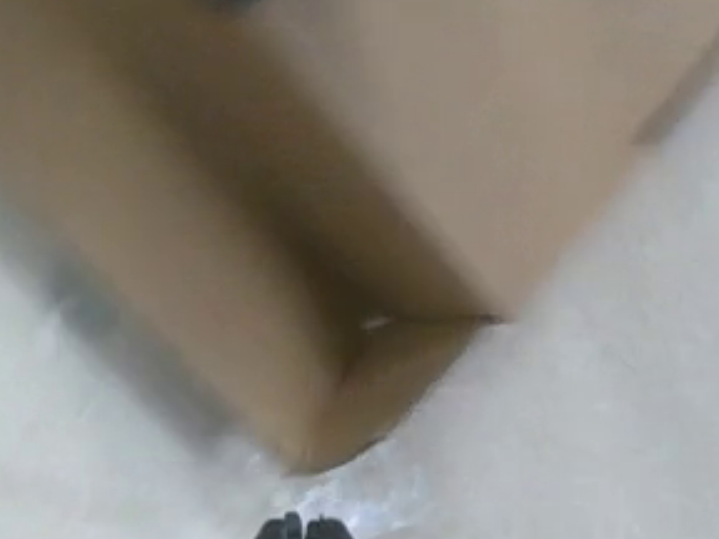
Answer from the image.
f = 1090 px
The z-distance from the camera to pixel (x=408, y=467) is 30.8 centimeters.
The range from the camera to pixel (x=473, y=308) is 25.4 centimeters.
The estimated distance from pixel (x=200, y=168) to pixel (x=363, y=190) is 5.7 centimeters.
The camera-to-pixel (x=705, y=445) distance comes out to 36.3 centimeters.
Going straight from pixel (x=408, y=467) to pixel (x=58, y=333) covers 10.7 centimeters.
